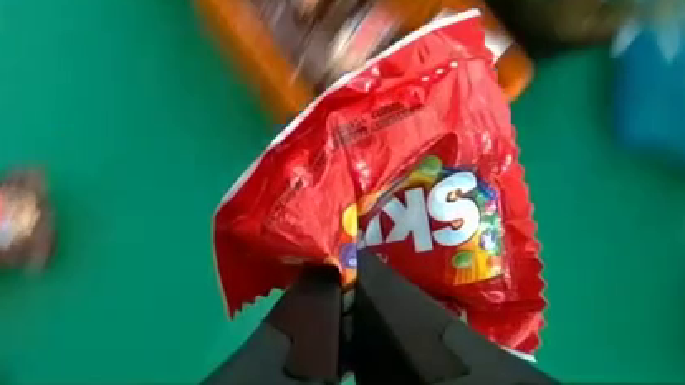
Question: The red packet at (409, 189) vs point (431, 339), which is nearer the lens?
Answer: point (431, 339)

Question: What is the distance between the camera and point (631, 179)?
Answer: 362 millimeters

Question: Need depth of point (144, 346) from the camera.
Answer: 237 millimeters

